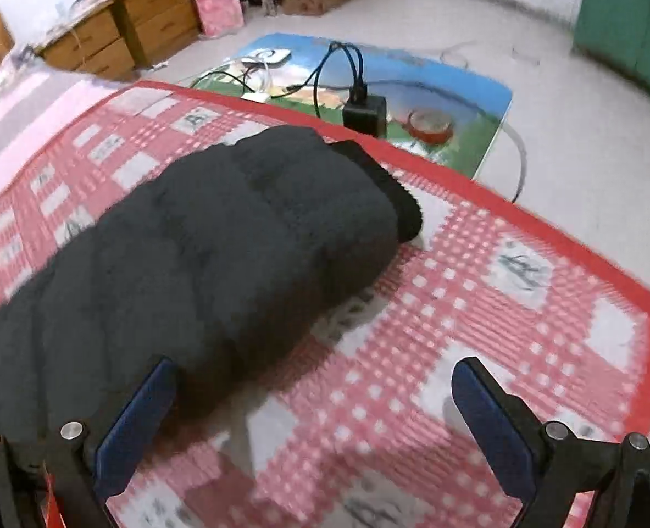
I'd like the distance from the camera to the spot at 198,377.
11.1 cm
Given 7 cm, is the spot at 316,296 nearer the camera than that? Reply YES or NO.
NO
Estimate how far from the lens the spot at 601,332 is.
14.1 cm
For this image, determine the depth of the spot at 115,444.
6.2 cm
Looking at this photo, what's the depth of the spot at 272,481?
12.2 cm
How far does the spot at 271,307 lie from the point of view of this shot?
11.9 cm
